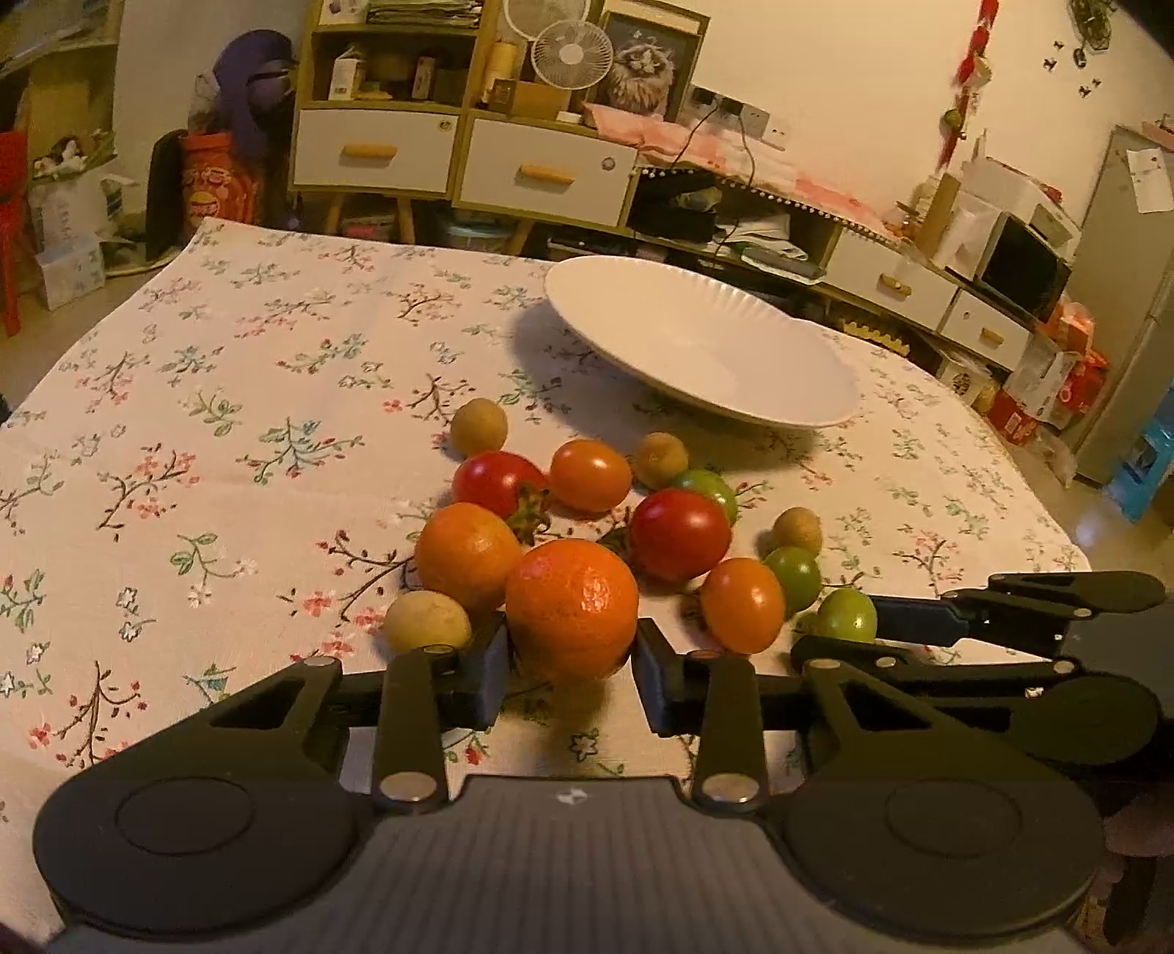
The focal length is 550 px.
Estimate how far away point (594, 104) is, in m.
1.032
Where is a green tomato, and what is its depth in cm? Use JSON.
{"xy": [845, 614], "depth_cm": 18.7}
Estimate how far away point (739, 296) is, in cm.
39.4
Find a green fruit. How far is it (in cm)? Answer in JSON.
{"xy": [797, 571], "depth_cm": 20.6}
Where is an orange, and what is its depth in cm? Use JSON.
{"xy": [572, 597], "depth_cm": 13.5}
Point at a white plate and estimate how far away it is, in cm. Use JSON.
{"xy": [679, 329], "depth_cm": 37.5}
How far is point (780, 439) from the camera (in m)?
0.313
